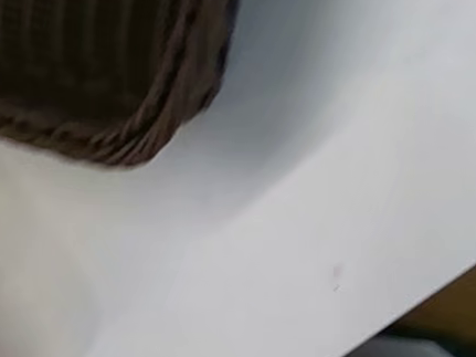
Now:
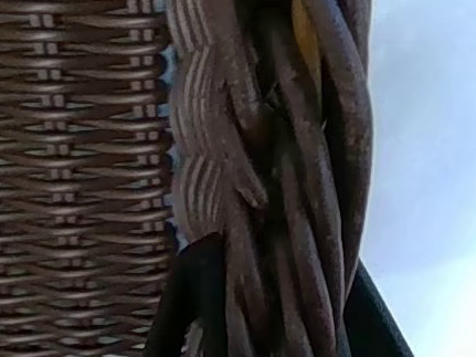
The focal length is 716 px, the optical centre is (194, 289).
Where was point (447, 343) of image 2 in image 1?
[309, 136]
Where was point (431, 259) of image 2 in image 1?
[308, 78]
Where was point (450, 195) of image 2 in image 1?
[324, 40]
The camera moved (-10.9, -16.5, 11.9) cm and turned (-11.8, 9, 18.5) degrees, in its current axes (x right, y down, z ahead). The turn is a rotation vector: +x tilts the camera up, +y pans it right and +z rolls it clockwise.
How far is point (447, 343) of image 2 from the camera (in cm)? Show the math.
Same point in image 1: (309, 136)
Lens distortion: small
Corrected for the turn = (309, 136) rotated by (11.8, -9, -18.5) degrees = (119, -36)
Parallax in y = -36 - 343 = -379 px
Pixels from centre = -36 - 289 = -325 px
Depth = (focal length * move down - pixels from centre * move ahead) / parallax = (716 * (-16.5) - (-325) * 11.9) / (-379) = (-11814 - (-3867.5)) / (-379) = -7946.5 / (-379) = 21.0 cm
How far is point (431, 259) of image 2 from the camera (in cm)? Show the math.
Same point in image 1: (308, 78)
Lens distortion: small
Corrected for the turn = (308, 78) rotated by (11.8, -9, -18.5) degrees = (97, -101)
Parallax in y = -101 - 259 = -360 px
Pixels from centre = -101 - 289 = -390 px
Depth = (focal length * move down - pixels from centre * move ahead) / parallax = (716 * (-16.5) - (-390) * 11.9) / (-360) = (-11814 - (-4641)) / (-360) = -7173 / (-360) = 19.9 cm
